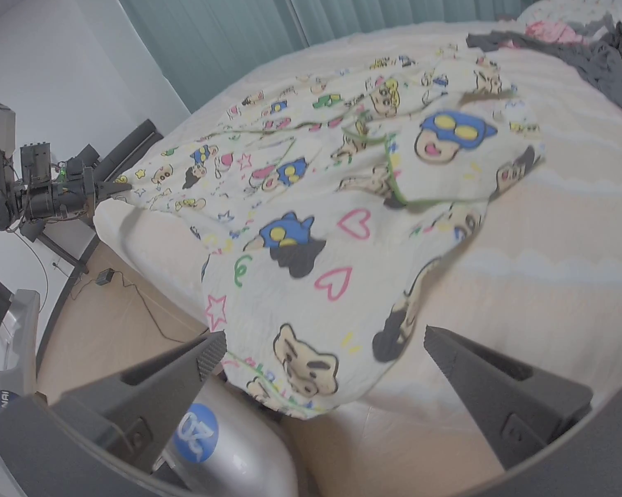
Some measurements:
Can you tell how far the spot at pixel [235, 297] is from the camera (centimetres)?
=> 14.9 cm.
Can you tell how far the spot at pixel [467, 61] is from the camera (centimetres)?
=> 16.4 cm.
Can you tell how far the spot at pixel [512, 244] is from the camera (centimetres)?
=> 9.5 cm.
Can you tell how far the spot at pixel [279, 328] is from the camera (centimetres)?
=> 12.8 cm.
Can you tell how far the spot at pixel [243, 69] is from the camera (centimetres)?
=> 144.1 cm.
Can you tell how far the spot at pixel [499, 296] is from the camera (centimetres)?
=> 8.7 cm.
